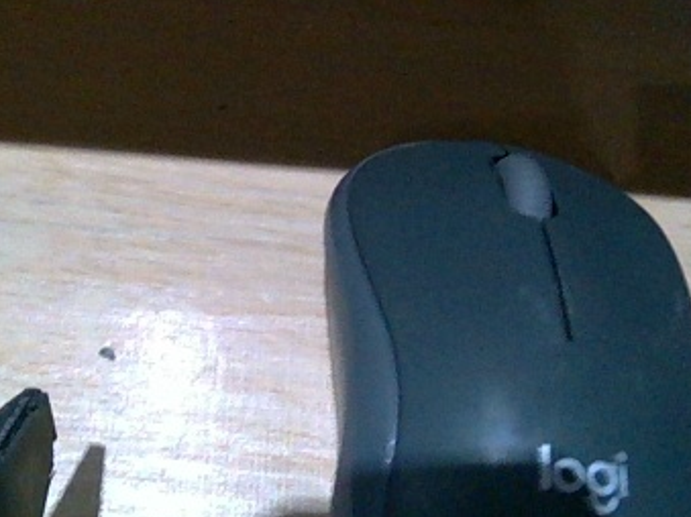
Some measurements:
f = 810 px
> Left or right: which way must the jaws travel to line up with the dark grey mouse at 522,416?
Right
